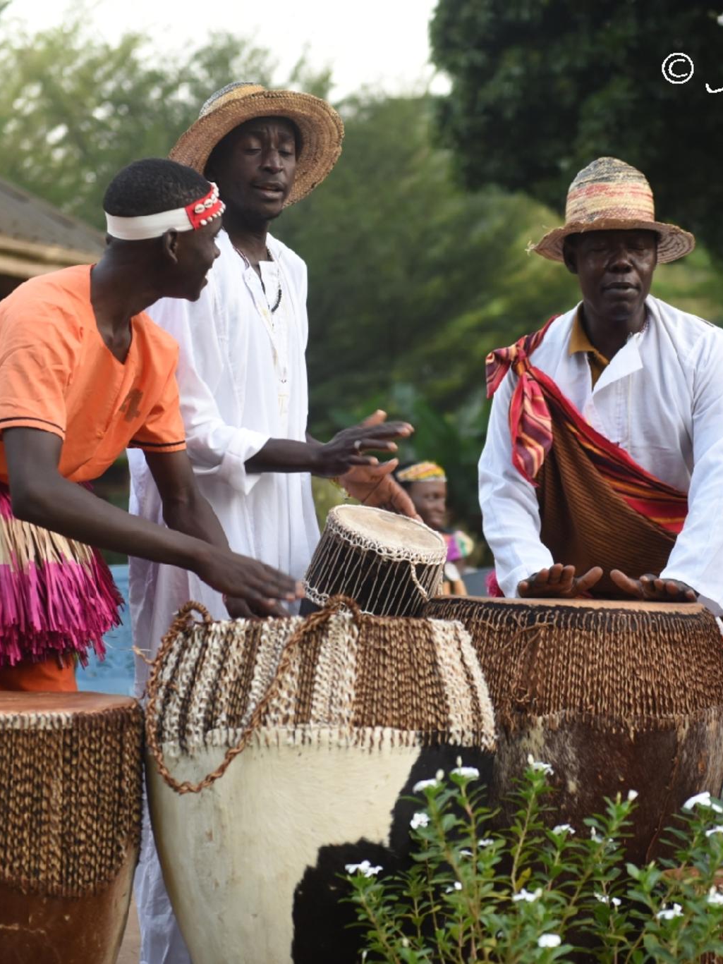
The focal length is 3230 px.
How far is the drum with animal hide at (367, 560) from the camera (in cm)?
755.9
